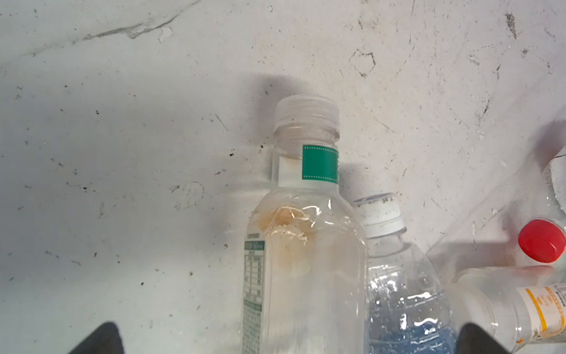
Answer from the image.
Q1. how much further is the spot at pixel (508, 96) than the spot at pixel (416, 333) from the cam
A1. approximately 148 mm

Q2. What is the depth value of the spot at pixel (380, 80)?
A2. approximately 280 mm

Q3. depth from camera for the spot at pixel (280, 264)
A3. approximately 179 mm

